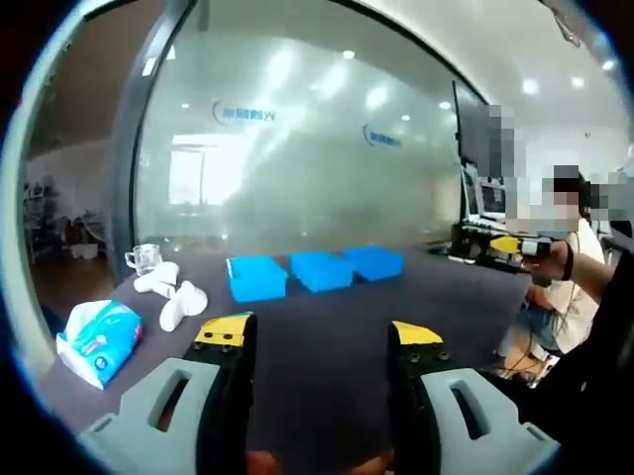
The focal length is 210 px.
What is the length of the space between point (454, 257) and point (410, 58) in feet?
4.205

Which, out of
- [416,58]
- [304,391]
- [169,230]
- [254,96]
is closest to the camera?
[304,391]

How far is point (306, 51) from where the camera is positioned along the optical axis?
68.5 cm

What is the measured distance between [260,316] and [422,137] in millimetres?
1231

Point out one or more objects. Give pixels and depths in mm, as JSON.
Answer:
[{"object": "dark table", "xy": [327, 327], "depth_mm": 318}]

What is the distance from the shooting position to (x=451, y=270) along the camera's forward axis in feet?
1.923

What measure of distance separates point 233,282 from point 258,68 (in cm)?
77.3

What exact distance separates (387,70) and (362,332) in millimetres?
1244

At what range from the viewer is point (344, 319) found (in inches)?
13.57

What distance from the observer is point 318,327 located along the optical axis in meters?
0.317

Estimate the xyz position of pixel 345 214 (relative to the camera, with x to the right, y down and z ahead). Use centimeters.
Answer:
(9.1, -6.0, 88.9)

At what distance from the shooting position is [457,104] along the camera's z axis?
0.624m

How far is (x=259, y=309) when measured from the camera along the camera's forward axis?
1.192 feet

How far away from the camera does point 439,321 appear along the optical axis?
31.2cm

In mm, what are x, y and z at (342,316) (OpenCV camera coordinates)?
(33, 158, 355)

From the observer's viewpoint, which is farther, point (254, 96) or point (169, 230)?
point (254, 96)

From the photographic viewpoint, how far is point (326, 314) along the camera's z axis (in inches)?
14.24

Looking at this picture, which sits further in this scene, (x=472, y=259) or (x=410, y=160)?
(x=410, y=160)
